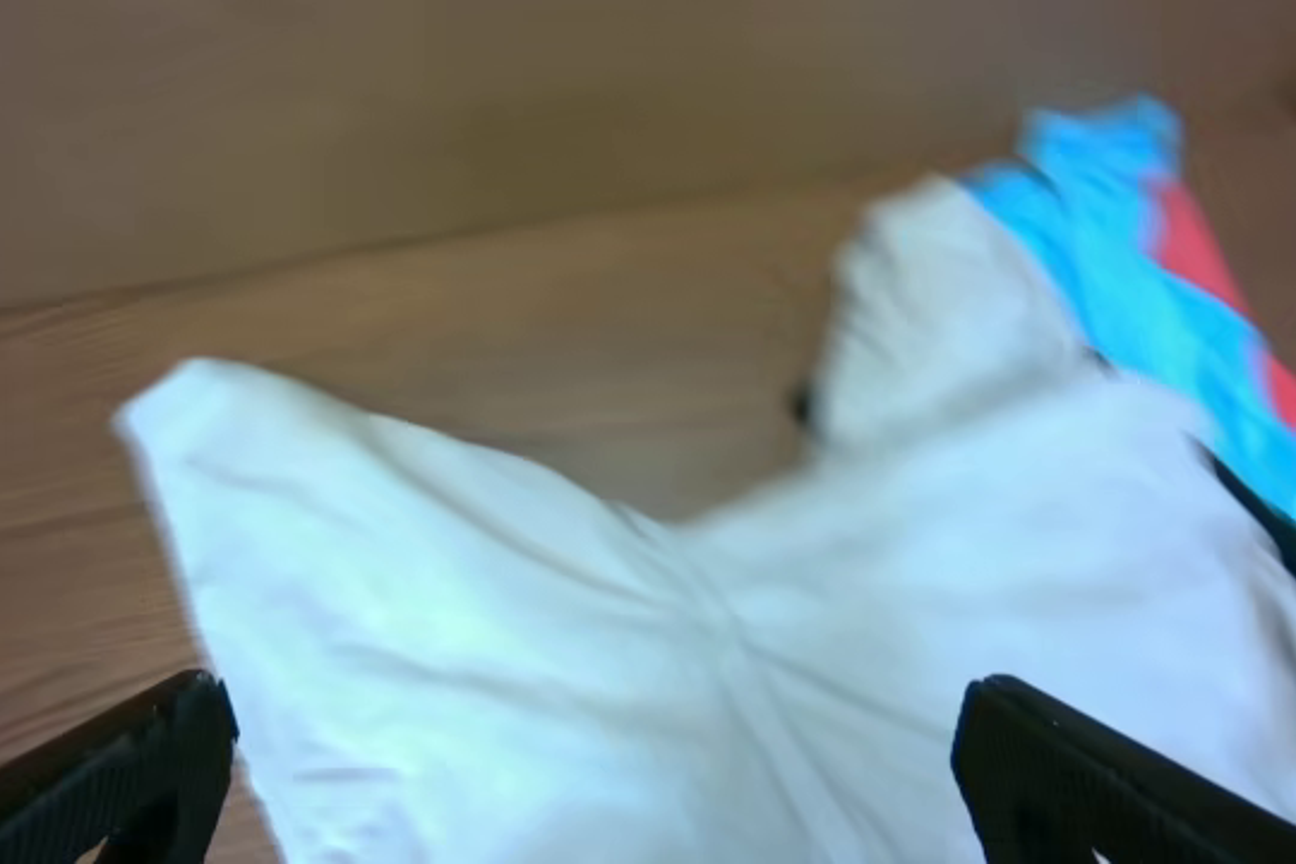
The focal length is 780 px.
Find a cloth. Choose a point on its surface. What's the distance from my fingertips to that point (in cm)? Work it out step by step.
Where the fingertips would meet: pixel (591, 715), depth ≈ 9.5 cm
Cloth: pixel (548, 680), depth ≈ 42.7 cm
Forward = object depth − fingertip depth = 42.7 − 9.5 = 33.2 cm
Right of the fingertips ≈ -2.4 cm
Down from the fingertips ≈ 10.3 cm
Straight-line distance = √(forward² + right² + down²) = √(33.2² + (-2.4)² + 10.3²) = 34.8 cm
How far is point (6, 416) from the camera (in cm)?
51.0
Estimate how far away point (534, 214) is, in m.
0.54
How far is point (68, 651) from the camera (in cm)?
44.8
